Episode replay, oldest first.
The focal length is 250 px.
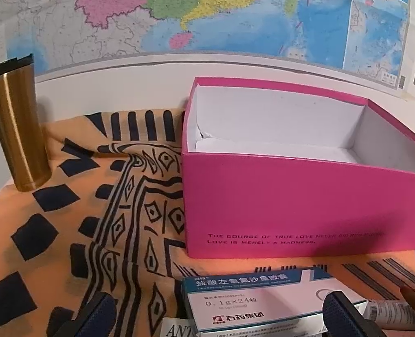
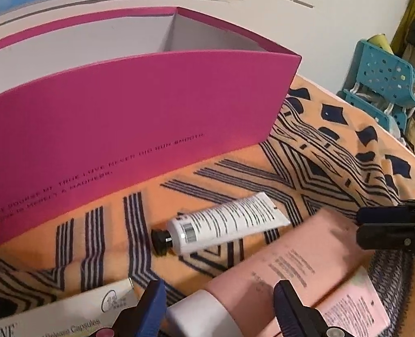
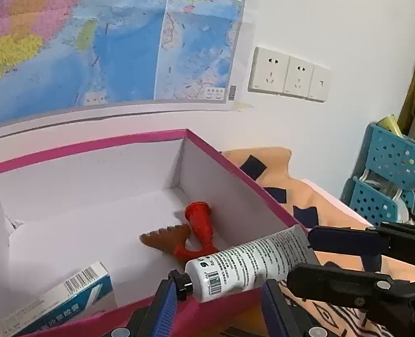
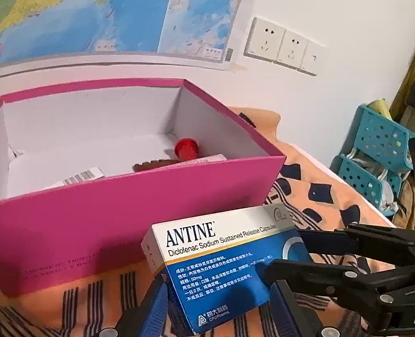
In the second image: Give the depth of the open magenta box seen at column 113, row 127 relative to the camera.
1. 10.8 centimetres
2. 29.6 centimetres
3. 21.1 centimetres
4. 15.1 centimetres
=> 4. 15.1 centimetres
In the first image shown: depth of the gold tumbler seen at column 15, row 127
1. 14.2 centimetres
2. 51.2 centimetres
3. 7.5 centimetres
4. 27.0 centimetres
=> 4. 27.0 centimetres
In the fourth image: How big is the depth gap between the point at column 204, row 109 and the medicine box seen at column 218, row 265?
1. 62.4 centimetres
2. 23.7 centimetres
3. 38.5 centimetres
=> 2. 23.7 centimetres
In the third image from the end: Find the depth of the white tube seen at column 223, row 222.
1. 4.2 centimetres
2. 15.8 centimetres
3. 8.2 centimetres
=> 2. 15.8 centimetres
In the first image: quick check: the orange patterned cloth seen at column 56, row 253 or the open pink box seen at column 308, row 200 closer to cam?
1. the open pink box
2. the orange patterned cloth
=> 1. the open pink box
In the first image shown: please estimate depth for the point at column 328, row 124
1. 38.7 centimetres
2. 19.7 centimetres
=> 1. 38.7 centimetres
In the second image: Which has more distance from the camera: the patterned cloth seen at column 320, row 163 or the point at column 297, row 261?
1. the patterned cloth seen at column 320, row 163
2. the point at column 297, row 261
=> 1. the patterned cloth seen at column 320, row 163
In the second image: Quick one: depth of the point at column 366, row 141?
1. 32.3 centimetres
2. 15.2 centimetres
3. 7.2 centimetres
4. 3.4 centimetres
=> 1. 32.3 centimetres
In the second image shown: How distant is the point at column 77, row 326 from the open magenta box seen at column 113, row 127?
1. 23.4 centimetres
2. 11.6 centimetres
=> 2. 11.6 centimetres
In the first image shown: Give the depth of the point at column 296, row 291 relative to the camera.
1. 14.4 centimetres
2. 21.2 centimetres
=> 1. 14.4 centimetres
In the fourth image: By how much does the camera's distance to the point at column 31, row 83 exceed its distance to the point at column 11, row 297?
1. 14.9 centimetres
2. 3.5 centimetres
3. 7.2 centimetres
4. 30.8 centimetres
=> 1. 14.9 centimetres
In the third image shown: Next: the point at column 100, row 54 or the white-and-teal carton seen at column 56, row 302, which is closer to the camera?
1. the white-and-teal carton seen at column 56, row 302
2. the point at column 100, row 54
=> 1. the white-and-teal carton seen at column 56, row 302
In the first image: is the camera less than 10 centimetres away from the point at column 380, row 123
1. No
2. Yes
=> 1. No
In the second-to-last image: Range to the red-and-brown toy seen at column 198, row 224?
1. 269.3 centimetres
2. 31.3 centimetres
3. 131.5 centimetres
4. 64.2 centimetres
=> 2. 31.3 centimetres
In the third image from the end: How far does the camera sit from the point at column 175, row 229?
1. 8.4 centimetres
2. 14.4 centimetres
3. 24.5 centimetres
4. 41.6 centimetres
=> 2. 14.4 centimetres
